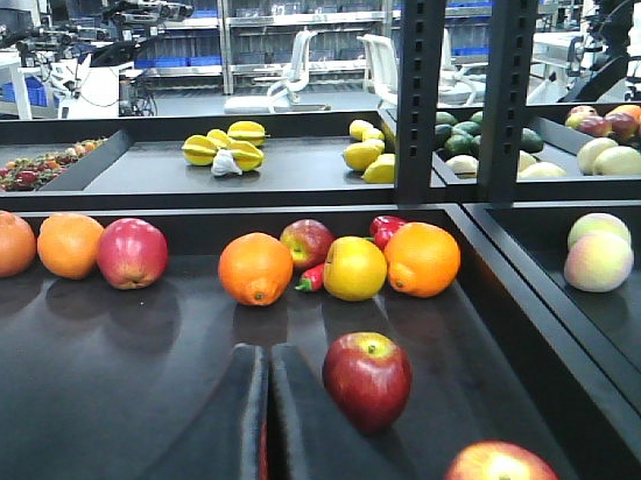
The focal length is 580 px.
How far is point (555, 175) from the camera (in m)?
0.933
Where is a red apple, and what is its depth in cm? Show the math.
Location: (132, 255)
Opposite edges: (132, 218), (132, 288)
Apparent size = 288 - 218 = 70 px
Physical size ~ 9.7 cm
Depth = focal length * physical size / apparent size = 580 * 9.7 / 70 = 80.4 cm
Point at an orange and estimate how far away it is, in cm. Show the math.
Location: (422, 253)
Opposite edges: (422, 223), (422, 296)
Apparent size = 296 - 223 = 73 px
Physical size ~ 9.5 cm
Depth = focal length * physical size / apparent size = 580 * 9.5 / 73 = 75.5 cm
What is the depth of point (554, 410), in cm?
50.5
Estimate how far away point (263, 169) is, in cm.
137.0
